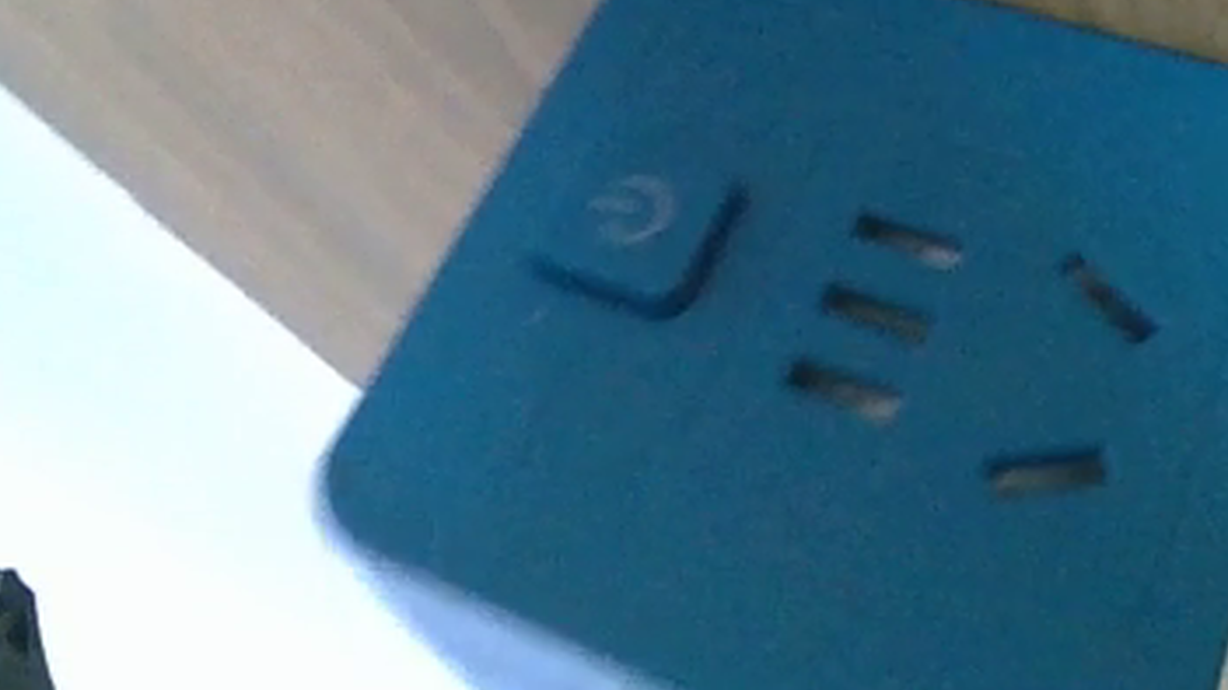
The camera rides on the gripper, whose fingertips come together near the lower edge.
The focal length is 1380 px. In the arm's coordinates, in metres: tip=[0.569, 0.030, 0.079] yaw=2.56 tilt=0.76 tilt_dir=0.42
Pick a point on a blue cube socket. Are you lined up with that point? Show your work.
Blue cube socket: pixel (809, 446)
Spot straight below the gripper: (638, 682)
Gap right in the image: about 0.004 m
Gap up in the image: about 0.014 m
Image right, in the arm's axes = (cos(yaw), sin(yaw)) = (cos(2.56), sin(2.56)) = (-0.836, 0.549)
Image up, in the arm's axes = (-sin(yaw), cos(yaw)) = (-0.549, -0.836)
Move = gap right * image right + gap up * image up = 0.004 * (-0.836, 0.549) + 0.014 * (-0.549, -0.836) = (-0.011, -0.010) m
New position = tip + move = (0.569, 0.030) + (-0.011, -0.010) = (0.558, 0.020) m
Length of the move = sqrt((-0.011)^2 + (-0.010)^2) = 0.015 m
Lined up (within 0.02 m)? 0.015 < 0.02, so yes
